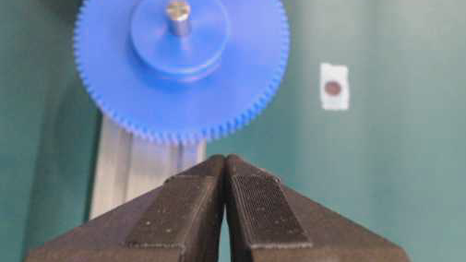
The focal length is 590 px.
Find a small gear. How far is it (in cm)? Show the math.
Location: (182, 33)
Endpoints: (75, 45), (289, 45)
Apparent span = 289 - 75 = 214 px
Actual span ≈ 12.3 cm
Depth = focal length * actual span / apparent span = 590 * 12.3 / 214 = 33.9 cm
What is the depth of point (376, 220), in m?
0.360
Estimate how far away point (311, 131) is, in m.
0.378
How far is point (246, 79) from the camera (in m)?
0.331
